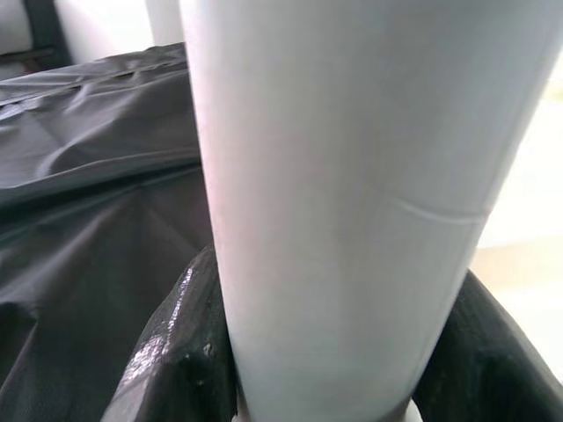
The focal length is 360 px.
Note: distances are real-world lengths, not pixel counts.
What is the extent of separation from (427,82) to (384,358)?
0.133ft

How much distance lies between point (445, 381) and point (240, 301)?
0.037m

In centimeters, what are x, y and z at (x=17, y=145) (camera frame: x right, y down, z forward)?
(-21.6, -5.1, 28.9)

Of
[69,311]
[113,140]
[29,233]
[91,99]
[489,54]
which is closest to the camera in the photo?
[489,54]

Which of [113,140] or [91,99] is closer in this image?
[113,140]

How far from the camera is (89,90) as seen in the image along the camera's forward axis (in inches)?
15.63

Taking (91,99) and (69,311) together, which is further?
(91,99)

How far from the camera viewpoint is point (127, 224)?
0.200 meters

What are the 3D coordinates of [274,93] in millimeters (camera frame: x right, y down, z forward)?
(-1, -14, 45)

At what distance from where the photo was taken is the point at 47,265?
0.567ft

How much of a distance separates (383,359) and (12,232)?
215mm

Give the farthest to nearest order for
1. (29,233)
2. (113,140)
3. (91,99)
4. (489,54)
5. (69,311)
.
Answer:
1. (91,99)
2. (113,140)
3. (29,233)
4. (69,311)
5. (489,54)

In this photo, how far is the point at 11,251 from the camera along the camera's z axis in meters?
0.182

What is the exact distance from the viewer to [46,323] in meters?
0.143

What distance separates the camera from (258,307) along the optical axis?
0.054 m

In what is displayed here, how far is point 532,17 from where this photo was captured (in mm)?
40

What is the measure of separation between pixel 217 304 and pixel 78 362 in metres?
0.101

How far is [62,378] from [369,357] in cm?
12.1

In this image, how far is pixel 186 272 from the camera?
0.238ft

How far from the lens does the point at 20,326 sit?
14.1 cm

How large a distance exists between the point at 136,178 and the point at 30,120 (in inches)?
7.13

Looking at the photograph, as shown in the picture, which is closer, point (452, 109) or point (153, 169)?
point (452, 109)

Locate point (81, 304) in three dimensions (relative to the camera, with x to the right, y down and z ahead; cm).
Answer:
(-8.6, 4.2, 15.3)
